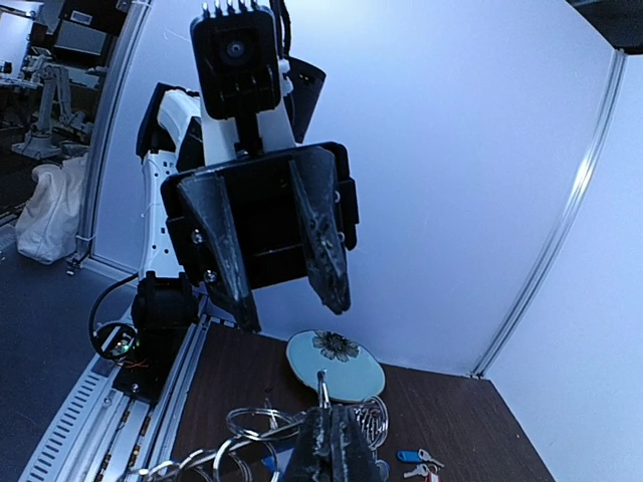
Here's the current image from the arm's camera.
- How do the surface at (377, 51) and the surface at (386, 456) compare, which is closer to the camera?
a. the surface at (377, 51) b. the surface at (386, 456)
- b. the surface at (386, 456)
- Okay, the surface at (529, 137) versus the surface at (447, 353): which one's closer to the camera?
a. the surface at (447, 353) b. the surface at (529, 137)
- b. the surface at (529, 137)
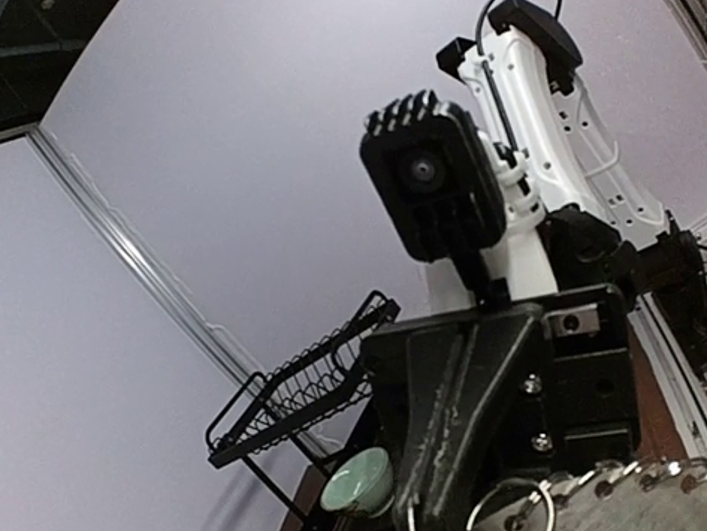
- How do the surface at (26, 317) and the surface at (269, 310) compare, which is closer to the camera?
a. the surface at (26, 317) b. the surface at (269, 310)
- a. the surface at (26, 317)
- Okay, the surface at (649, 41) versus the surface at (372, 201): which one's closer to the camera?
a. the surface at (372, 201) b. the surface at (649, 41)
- b. the surface at (649, 41)
